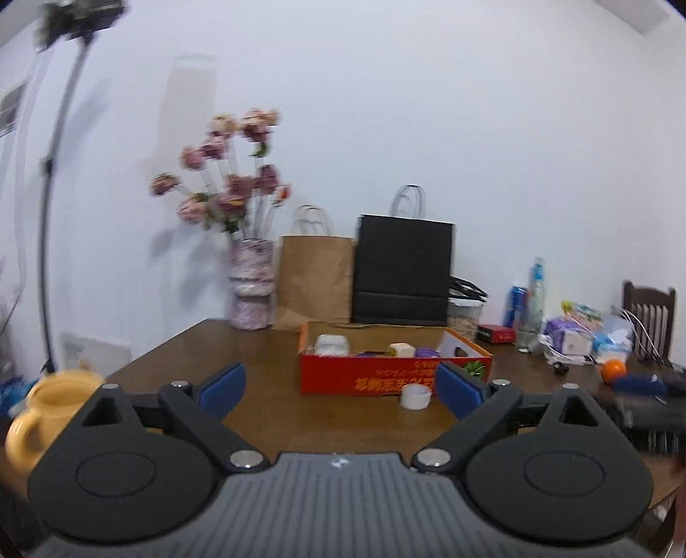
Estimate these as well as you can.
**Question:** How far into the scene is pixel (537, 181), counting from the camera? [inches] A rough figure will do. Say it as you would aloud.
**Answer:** Thirty-five inches

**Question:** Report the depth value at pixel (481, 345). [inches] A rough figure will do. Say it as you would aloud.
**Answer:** Thirty-three inches

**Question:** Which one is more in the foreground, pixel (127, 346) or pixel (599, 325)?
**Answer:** Pixel (599, 325)

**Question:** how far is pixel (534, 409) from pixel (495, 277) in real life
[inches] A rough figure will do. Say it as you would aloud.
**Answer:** Thirty-seven inches

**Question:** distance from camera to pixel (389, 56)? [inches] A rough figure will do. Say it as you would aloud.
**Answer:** Thirty-three inches

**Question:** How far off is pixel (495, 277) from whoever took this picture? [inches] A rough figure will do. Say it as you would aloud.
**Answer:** Thirty-six inches

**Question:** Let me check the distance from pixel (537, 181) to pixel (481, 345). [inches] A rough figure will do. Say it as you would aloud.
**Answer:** Twenty-three inches

